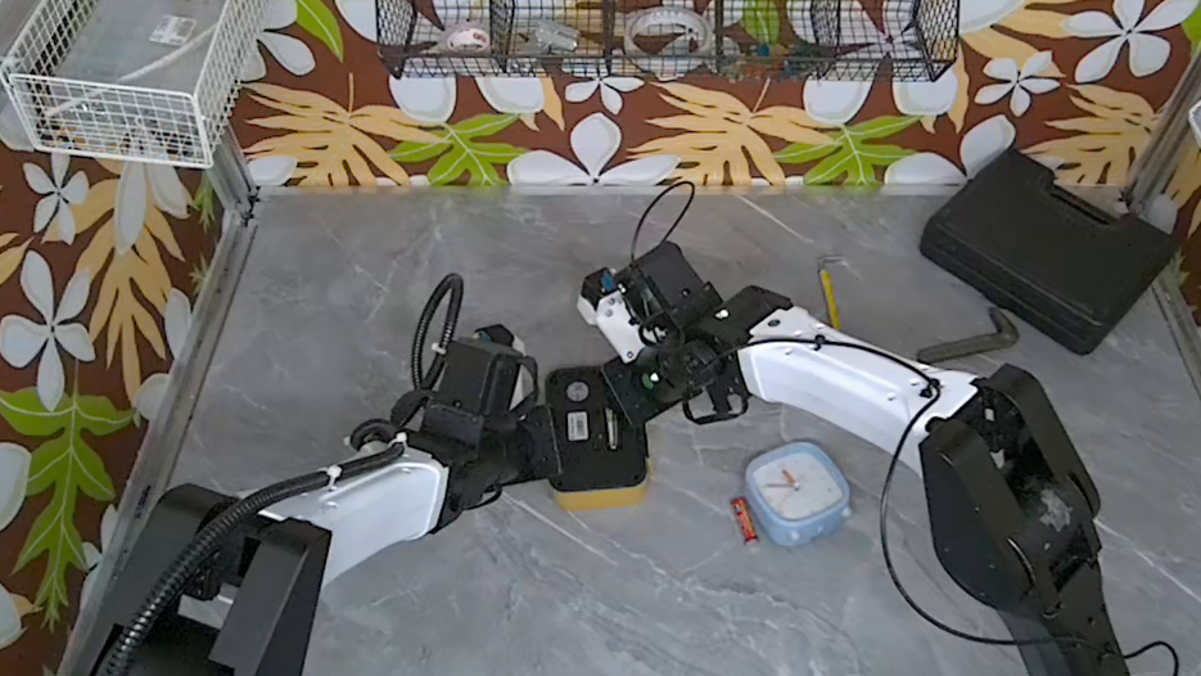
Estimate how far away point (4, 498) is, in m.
0.817
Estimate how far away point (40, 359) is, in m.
0.861
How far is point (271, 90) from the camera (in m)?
1.141
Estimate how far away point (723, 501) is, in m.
0.955
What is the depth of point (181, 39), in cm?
86.4
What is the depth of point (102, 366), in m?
0.963
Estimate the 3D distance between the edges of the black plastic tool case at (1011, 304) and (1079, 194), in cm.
19.4
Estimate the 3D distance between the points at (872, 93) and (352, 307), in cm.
67.6
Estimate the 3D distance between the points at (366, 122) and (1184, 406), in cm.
101.6
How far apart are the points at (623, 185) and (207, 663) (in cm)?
88.6
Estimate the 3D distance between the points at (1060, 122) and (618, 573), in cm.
77.6
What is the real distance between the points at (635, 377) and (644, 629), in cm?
23.7
